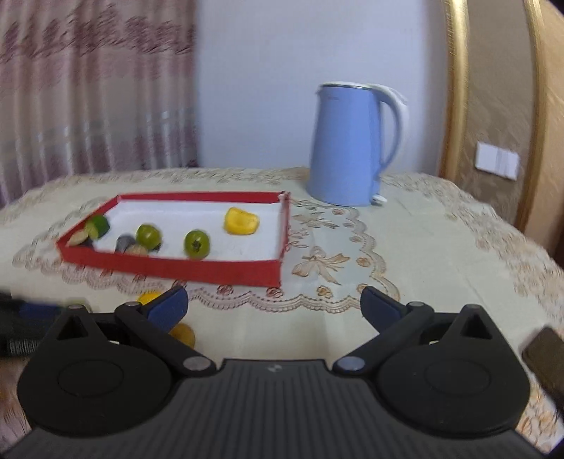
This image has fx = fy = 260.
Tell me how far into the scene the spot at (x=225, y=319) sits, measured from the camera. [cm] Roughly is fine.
The spot at (x=225, y=319) sits 23 cm from the camera.
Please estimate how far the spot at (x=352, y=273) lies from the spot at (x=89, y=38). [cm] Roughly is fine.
The distance separating the spot at (x=352, y=273) and the spot at (x=89, y=38) is roughly 133 cm.
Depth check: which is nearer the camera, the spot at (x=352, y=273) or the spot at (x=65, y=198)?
Looking at the spot at (x=352, y=273) and the spot at (x=65, y=198), what sits nearer the lens is the spot at (x=352, y=273).
